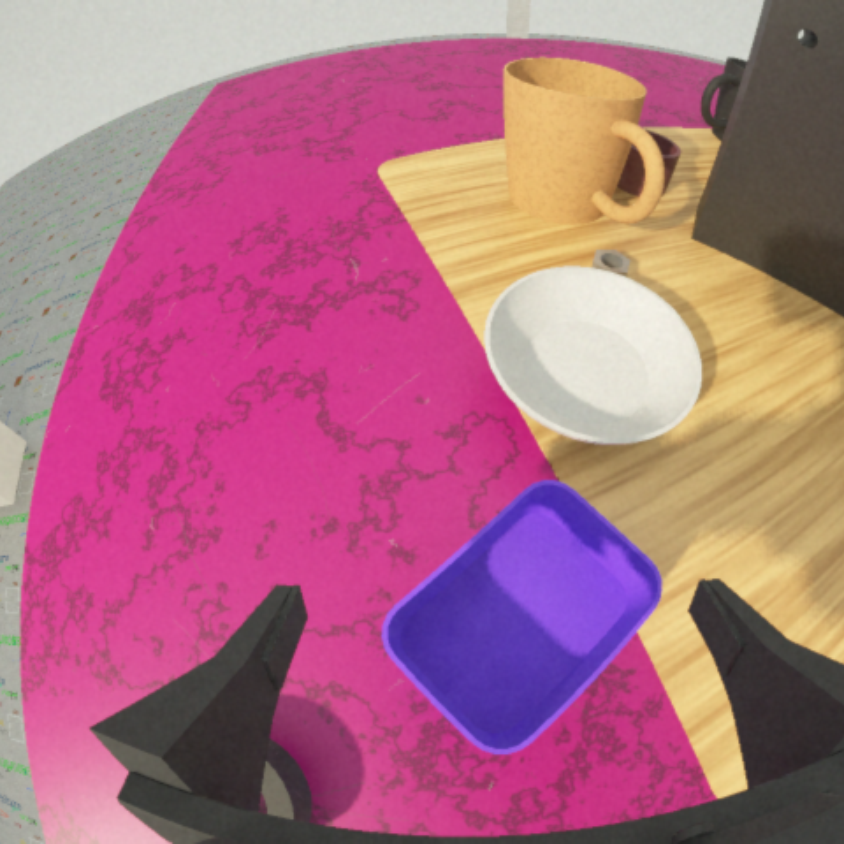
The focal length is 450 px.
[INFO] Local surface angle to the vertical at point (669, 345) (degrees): 42°
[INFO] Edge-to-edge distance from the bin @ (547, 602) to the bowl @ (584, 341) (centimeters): 2.1 cm
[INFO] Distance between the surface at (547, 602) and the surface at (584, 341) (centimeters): 11.4 cm
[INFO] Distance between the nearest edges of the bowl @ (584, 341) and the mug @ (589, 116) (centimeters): 4.5 cm
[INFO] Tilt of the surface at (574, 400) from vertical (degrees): 90°
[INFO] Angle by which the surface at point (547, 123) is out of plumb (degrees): 3°
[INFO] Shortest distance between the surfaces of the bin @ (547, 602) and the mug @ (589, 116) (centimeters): 15.5 cm
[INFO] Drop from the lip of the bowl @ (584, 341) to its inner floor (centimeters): 1.8 cm
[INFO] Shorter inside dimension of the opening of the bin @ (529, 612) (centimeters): 5.2 cm
